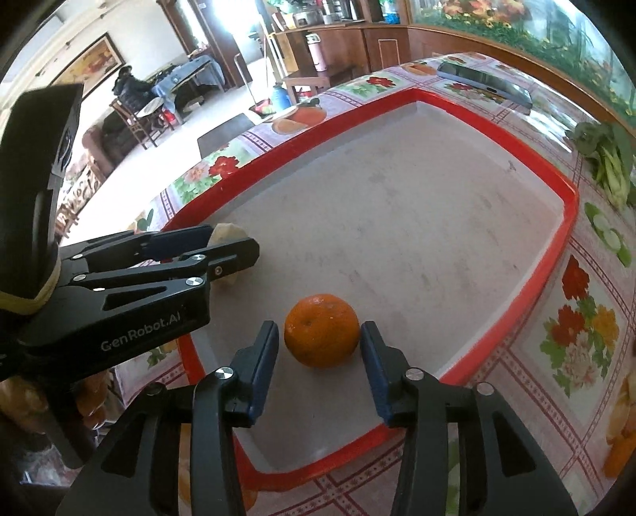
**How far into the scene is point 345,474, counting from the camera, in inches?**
3.7 in

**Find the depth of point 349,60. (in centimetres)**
104.5 cm

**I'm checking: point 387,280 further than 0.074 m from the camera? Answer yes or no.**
Yes

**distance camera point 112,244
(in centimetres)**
11.4 cm

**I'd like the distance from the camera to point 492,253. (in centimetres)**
12.9 cm

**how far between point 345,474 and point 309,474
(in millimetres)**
32 mm

